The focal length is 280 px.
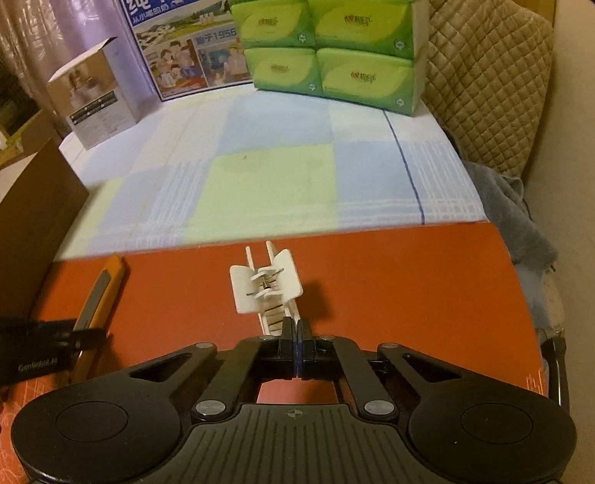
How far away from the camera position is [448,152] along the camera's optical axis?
29.1 centimetres

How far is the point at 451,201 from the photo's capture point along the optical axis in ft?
0.818

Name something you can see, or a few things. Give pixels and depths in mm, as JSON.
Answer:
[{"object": "milk carton box", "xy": [180, 39], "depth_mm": 394}, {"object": "small white box", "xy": [91, 97], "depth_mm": 386}, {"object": "grey cloth", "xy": [515, 220], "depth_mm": 430}]

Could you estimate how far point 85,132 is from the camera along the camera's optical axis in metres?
0.433

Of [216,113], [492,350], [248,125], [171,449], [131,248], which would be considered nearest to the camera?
[171,449]

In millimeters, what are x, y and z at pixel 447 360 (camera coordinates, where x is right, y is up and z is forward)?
(105, -82, 170)

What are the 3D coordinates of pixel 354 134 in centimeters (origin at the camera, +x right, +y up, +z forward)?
(6.9, 13.1, 33.0)

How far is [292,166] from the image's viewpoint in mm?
309

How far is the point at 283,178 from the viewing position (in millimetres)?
300

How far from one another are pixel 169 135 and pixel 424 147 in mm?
372

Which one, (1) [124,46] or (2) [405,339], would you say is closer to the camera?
(2) [405,339]

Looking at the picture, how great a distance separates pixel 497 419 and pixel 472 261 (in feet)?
0.651

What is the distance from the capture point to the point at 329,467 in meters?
0.039

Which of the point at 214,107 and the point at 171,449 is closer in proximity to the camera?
the point at 171,449

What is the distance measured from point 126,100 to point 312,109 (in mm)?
358

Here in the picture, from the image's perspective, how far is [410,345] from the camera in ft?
0.597

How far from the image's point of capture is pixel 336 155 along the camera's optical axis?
0.311 m

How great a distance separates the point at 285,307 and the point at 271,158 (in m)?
0.216
